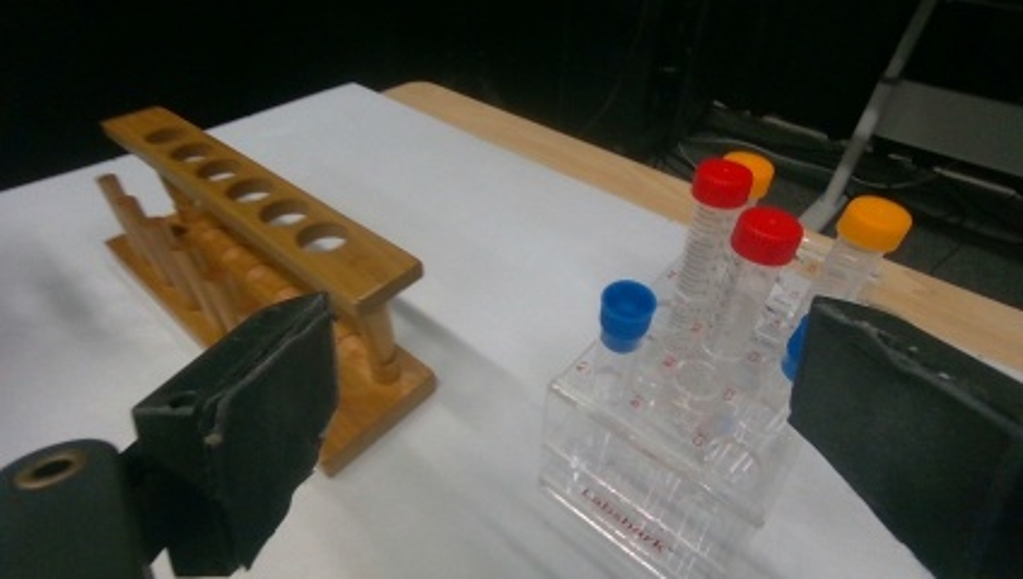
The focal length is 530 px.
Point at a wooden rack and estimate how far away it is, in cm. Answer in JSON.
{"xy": [242, 256], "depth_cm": 33.2}
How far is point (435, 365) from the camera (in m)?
0.288
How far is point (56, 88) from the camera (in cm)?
81.4
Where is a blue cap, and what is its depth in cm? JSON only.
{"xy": [626, 297], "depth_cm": 15.9}
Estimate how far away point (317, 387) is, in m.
0.079
